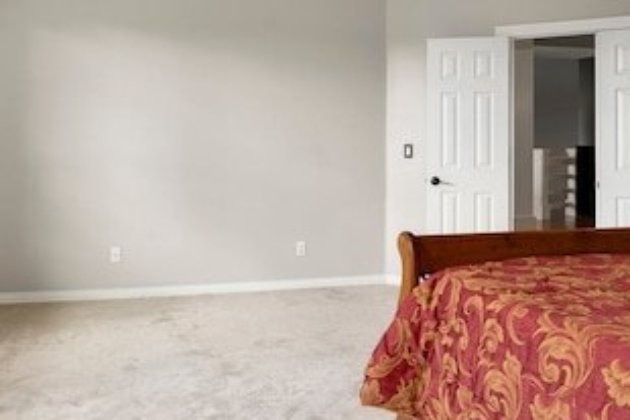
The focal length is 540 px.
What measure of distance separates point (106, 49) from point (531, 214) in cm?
644

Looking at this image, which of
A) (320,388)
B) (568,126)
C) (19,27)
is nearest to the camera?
(320,388)

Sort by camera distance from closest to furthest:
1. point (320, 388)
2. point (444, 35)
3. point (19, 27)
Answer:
1. point (320, 388)
2. point (19, 27)
3. point (444, 35)

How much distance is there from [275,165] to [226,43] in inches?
39.9

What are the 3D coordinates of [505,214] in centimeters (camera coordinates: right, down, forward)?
(138, -1, 417)

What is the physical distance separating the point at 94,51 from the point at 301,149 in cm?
172

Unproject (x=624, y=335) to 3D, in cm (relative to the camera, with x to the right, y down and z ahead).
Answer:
(66, 26, 128)

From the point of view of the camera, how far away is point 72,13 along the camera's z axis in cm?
360

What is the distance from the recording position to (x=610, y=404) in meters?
1.21

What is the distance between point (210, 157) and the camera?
405cm

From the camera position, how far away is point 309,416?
2.48 metres

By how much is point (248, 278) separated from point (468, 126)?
2035 millimetres

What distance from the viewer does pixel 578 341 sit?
131 centimetres

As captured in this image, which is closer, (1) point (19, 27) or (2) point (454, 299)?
(2) point (454, 299)

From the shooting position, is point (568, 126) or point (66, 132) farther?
point (568, 126)

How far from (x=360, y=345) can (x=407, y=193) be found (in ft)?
5.08

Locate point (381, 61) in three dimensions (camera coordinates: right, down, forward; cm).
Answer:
(53, -123, 435)

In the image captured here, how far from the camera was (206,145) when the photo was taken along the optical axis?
402 cm

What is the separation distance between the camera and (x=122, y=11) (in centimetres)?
370

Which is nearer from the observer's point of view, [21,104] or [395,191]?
[21,104]

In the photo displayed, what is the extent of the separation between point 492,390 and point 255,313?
246 cm

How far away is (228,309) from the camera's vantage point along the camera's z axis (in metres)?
3.86

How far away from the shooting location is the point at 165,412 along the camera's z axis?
8.07 ft
